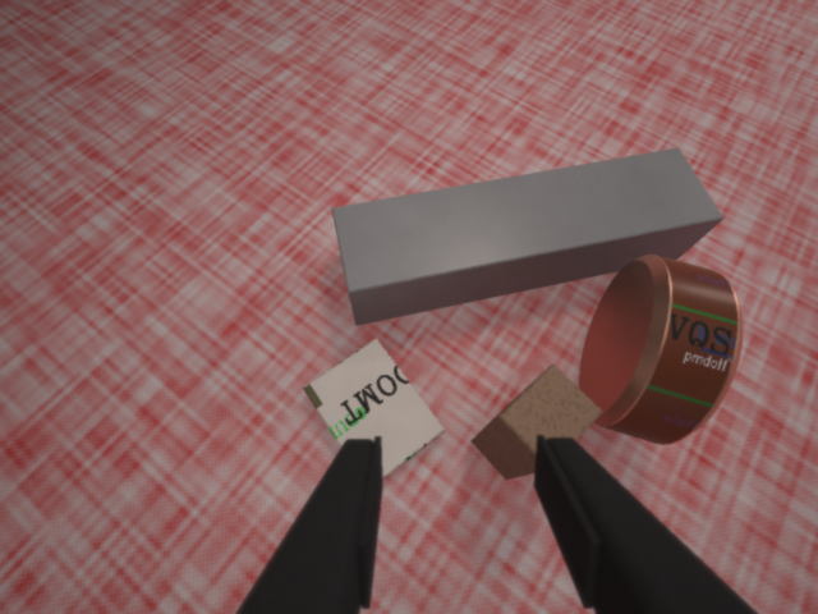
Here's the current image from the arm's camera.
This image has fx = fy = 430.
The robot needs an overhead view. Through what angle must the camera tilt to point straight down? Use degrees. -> 25
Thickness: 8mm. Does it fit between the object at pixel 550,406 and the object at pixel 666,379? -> yes
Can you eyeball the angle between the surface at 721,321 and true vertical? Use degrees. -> 86
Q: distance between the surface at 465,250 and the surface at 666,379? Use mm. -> 108
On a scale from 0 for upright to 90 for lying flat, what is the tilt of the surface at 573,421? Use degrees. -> 90
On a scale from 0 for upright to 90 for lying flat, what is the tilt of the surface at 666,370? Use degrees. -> 55
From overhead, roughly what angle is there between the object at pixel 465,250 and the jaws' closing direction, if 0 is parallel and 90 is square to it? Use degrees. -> 13
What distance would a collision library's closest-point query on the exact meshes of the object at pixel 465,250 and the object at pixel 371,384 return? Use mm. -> 14
